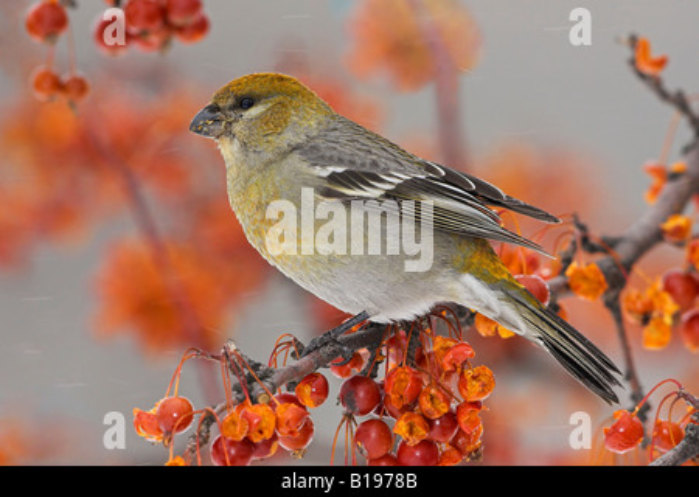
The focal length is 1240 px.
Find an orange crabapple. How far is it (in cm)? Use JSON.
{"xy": [623, 432], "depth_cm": 48.8}
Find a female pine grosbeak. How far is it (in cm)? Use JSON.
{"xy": [392, 188], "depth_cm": 54.4}
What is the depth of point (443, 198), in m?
0.541
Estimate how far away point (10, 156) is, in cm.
65.8
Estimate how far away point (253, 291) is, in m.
0.679
